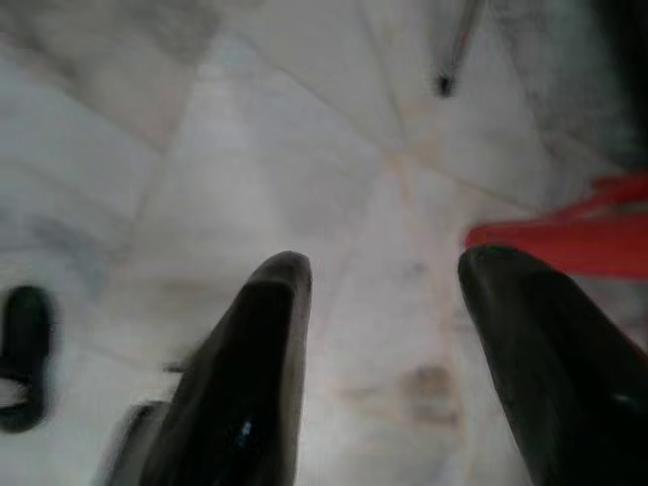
The range from the camera to the spot at (418, 411) is 0.68 meters.
The z-distance from the camera to the spot at (84, 362) is 0.58 meters.
Looking at the spot at (631, 61) and the spot at (225, 57), what sits nearer the lens is the spot at (225, 57).
The z-distance from the camera to the spot at (387, 158) is 0.69 meters.
The camera sees the spot at (256, 94) at a depth of 0.65 meters.
From the lens, the spot at (148, 162) is about 0.61 meters away.
